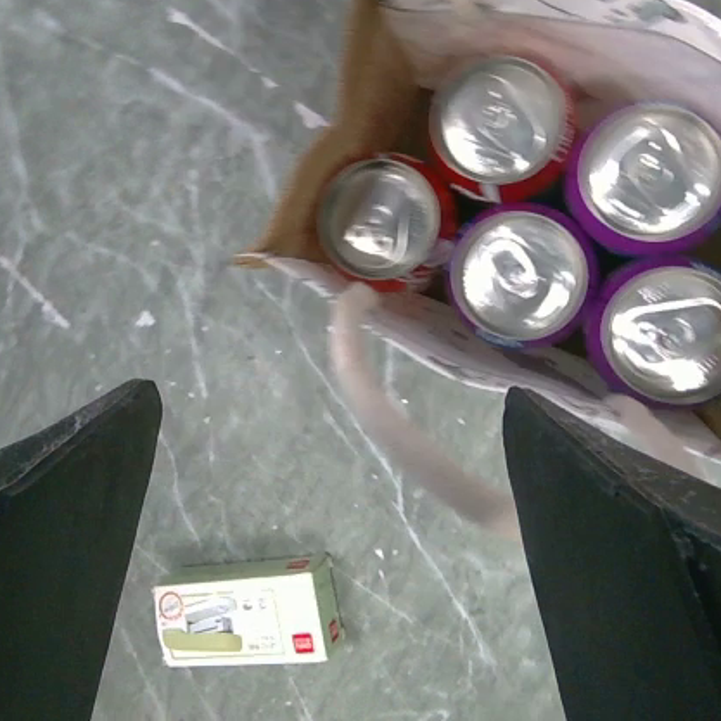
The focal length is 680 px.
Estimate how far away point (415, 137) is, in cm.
35.1
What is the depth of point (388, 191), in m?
0.30
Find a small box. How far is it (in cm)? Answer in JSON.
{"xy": [248, 611], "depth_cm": 41.7}
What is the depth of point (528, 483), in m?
0.13
